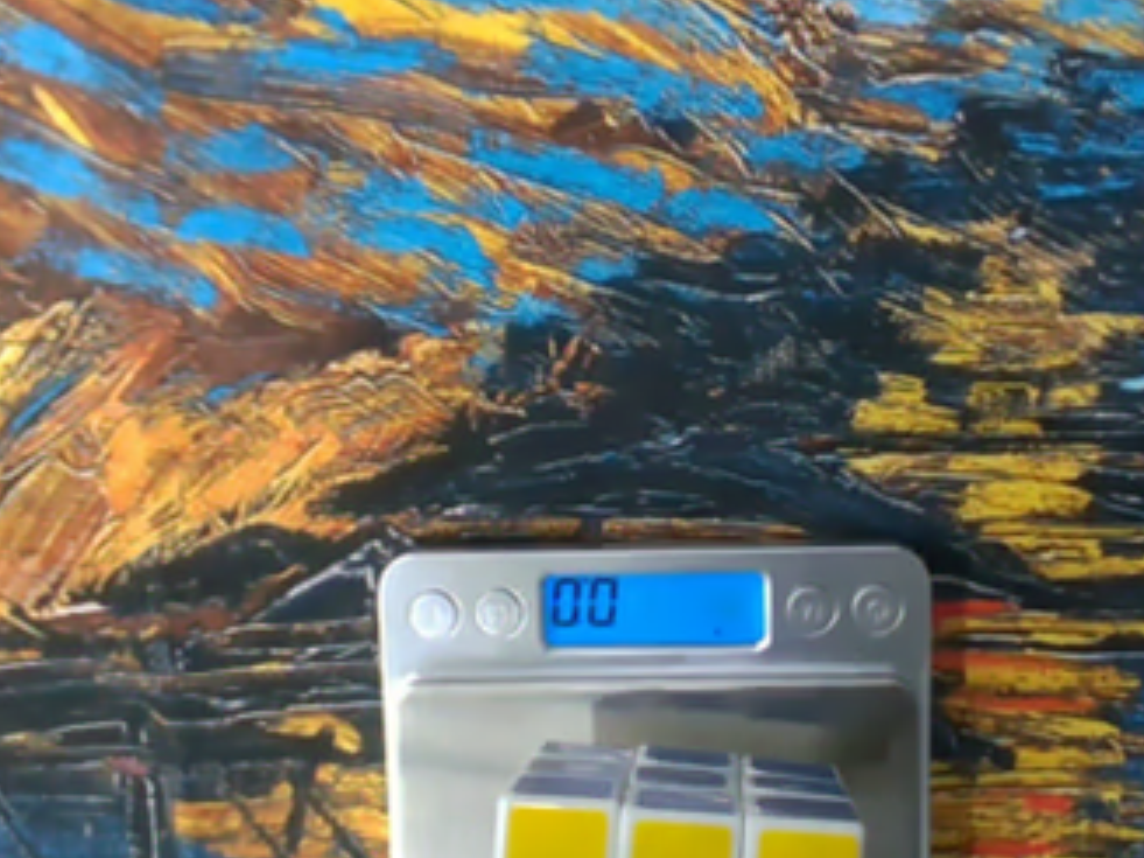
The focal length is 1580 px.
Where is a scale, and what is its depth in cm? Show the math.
Pixel: (743, 649)
Edge pixels: (388, 751), (926, 729)
Apparent size = √((926 − 388)² + (751 − 729)²) = 538 px
Real size ≈ 10.3 cm
Distance = focal length × real size ÷ apparent size = 1580 × 10.3 ÷ 538 = 30.2 cm
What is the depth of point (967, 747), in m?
0.314
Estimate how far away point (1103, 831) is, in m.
0.315
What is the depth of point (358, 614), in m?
0.312
